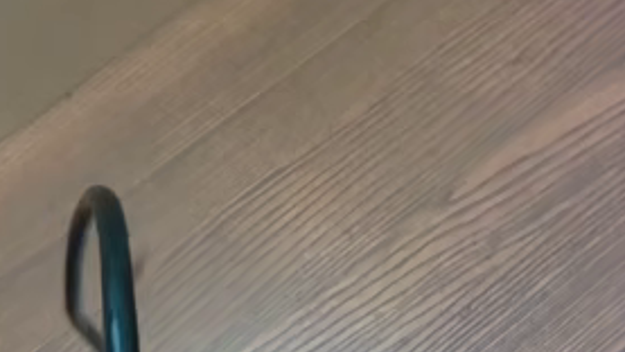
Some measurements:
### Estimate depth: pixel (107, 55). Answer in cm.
78.9 cm

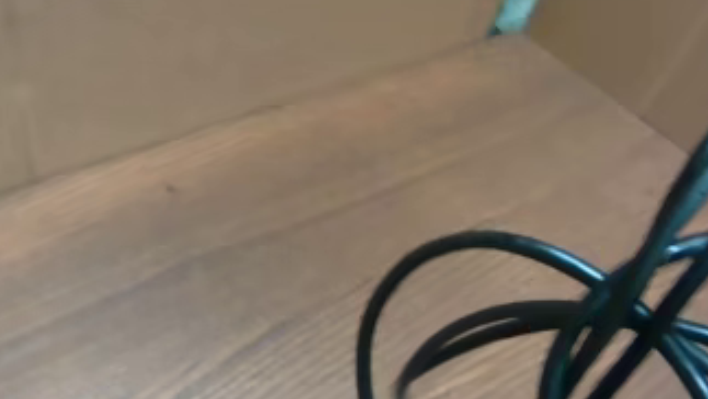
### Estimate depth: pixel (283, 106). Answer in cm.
85.5 cm

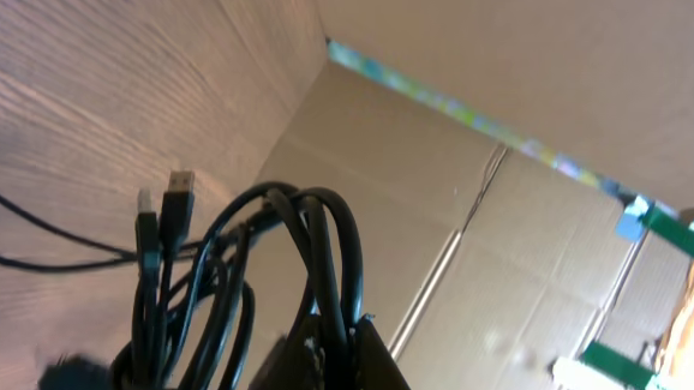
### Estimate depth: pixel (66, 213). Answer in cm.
44.4 cm

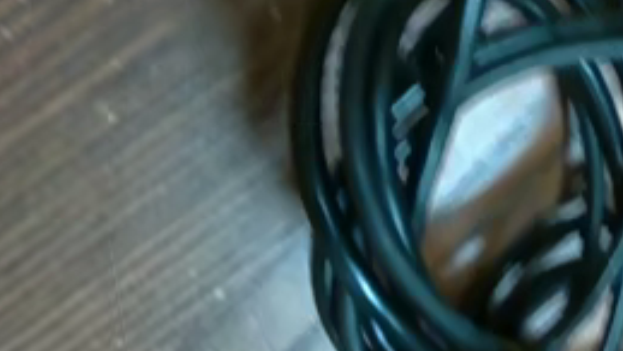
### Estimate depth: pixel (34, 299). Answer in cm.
15.3 cm

